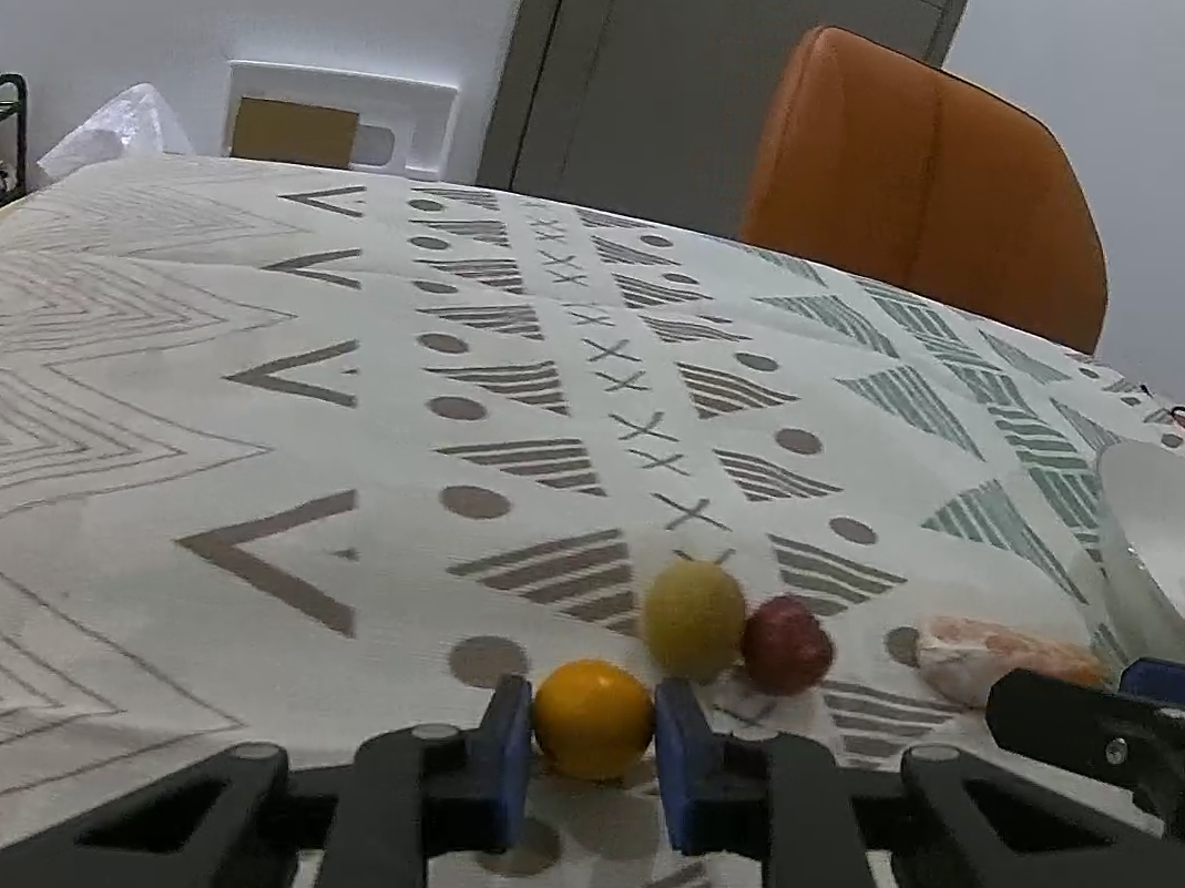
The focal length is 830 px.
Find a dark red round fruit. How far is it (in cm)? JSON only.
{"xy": [785, 644], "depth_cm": 19.3}
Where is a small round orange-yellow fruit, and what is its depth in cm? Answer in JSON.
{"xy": [593, 718], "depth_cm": 13.5}
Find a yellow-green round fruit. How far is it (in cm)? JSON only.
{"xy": [693, 619], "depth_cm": 19.1}
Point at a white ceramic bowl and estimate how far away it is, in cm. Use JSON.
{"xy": [1151, 517], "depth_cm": 31.2}
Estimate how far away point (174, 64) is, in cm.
129.1
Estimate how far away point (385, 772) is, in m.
0.091
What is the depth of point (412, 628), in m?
0.183
